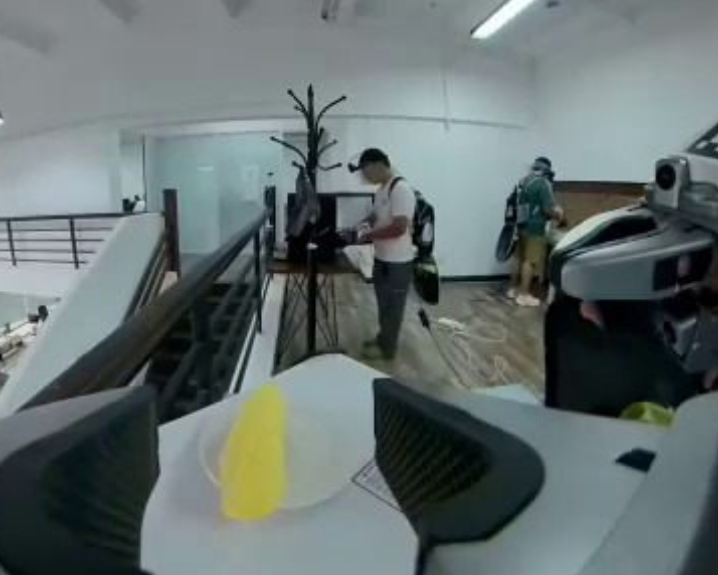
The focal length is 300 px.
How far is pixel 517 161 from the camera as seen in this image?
13.085 ft

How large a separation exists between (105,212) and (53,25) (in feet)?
9.109

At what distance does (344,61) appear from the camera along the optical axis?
321.3cm

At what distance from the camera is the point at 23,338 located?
4335 mm

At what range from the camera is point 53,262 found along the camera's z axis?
10.308 ft

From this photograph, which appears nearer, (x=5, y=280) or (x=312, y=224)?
(x=312, y=224)

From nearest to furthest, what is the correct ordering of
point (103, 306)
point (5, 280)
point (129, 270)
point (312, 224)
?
point (312, 224)
point (103, 306)
point (129, 270)
point (5, 280)

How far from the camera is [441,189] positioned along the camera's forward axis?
394.4cm

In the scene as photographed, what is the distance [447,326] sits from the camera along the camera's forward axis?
3.067 m

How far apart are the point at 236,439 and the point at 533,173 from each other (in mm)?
4181

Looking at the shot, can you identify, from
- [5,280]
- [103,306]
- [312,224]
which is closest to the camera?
[312,224]

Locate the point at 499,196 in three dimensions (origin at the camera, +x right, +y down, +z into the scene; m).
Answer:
(1.965, -1.177, 4.097)

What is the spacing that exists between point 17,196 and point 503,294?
742.0 cm

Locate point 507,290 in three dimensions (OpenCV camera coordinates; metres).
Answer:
(1.957, 0.073, 4.080)

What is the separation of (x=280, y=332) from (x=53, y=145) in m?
4.473

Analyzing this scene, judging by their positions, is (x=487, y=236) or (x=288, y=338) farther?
(x=487, y=236)

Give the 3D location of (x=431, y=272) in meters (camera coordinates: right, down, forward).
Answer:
(0.531, -0.104, 2.304)

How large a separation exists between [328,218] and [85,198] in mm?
3804

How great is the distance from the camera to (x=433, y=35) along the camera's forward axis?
3236mm

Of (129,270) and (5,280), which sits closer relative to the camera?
(129,270)

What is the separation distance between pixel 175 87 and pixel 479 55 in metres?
4.106

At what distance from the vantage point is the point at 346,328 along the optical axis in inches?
115.48

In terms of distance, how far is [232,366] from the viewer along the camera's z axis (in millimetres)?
1608
